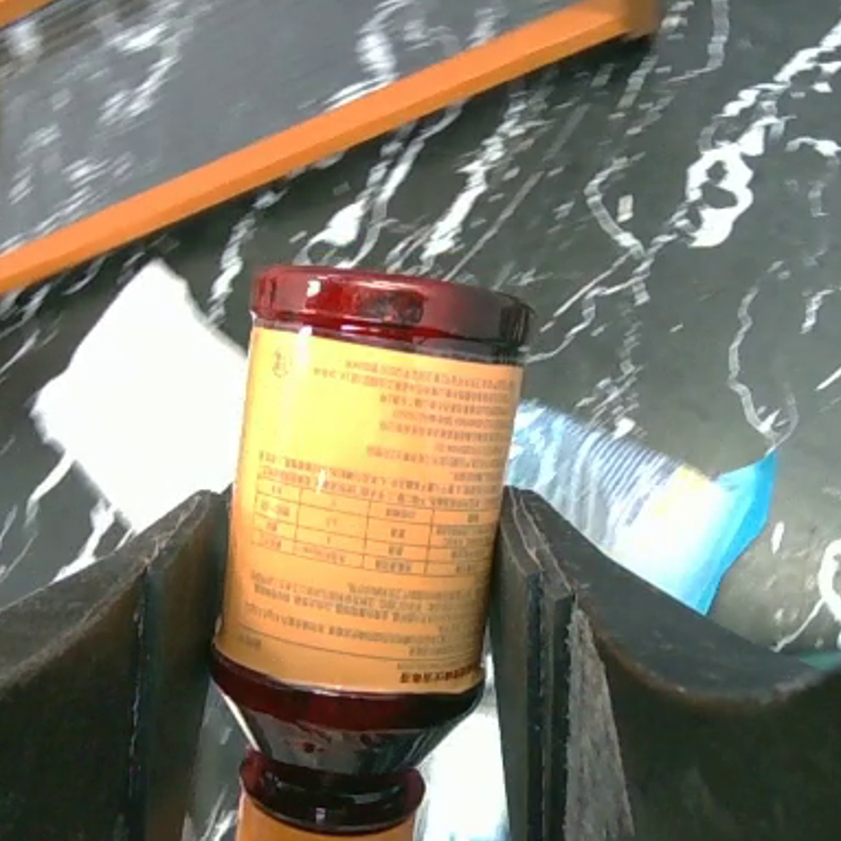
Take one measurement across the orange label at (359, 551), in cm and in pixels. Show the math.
Real size: about 4.6 cm
Opposite edges: (341, 687), (387, 350)
Apparent size = sqrt((387 - 341)^2 + (687 - 350)^2) = 340 px
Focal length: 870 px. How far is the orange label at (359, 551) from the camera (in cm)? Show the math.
Depth = focal length * real size / apparent size = 870 * 4.6 / 340 = 11.8 cm
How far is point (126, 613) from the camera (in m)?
0.091
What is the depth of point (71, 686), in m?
0.074
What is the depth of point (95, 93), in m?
0.454
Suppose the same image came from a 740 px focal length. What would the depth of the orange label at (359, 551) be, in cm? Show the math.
Depth = focal length * real size / apparent size = 740 * 4.6 / 340 = 10.0 cm
